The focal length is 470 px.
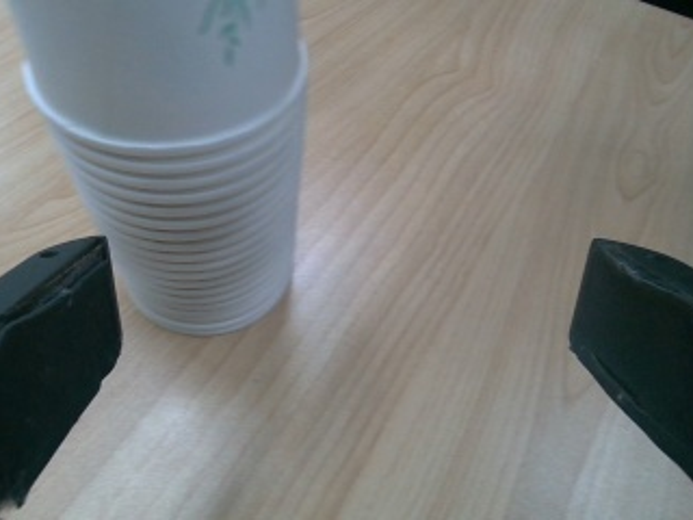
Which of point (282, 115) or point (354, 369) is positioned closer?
point (282, 115)

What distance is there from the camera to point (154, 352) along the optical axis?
17.6 cm

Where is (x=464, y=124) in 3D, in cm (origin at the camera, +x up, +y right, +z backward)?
(7.8, 6.8, -27.6)

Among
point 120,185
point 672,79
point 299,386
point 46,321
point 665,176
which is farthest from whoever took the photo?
point 672,79

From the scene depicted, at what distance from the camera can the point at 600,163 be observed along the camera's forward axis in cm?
27.3

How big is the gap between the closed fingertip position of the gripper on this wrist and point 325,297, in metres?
0.090

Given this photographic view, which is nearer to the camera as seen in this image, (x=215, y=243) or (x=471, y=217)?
(x=215, y=243)

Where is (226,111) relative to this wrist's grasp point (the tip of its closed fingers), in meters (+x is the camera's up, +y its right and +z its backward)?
(0.035, -0.030, 0.008)

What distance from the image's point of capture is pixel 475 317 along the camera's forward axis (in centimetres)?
20.5

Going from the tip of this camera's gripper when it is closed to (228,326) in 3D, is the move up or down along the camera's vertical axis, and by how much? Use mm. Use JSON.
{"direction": "down", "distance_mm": 24}

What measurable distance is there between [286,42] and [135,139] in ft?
0.137

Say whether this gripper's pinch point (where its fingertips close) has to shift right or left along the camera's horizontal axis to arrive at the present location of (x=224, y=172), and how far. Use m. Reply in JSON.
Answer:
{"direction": "left", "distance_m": 0.033}

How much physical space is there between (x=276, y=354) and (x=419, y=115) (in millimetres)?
167

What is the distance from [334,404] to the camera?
175mm

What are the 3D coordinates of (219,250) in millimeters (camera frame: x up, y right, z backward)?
(3, -38, -138)

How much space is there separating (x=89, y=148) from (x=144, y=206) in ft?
0.064

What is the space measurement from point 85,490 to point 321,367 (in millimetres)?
90

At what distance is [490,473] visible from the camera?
17.0 cm

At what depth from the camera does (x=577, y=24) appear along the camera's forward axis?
1.182 ft

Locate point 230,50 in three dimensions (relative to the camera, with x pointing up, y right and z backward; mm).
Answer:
(43, -24, -94)

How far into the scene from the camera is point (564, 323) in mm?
210

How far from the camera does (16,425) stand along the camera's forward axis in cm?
6.2

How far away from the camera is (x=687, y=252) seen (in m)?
0.243

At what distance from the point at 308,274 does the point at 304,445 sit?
0.235ft

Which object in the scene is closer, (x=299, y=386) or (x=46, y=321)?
(x=46, y=321)

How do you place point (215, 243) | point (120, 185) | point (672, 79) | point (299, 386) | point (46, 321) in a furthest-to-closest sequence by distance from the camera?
1. point (672, 79)
2. point (299, 386)
3. point (215, 243)
4. point (120, 185)
5. point (46, 321)

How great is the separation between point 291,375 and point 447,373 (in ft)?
0.202
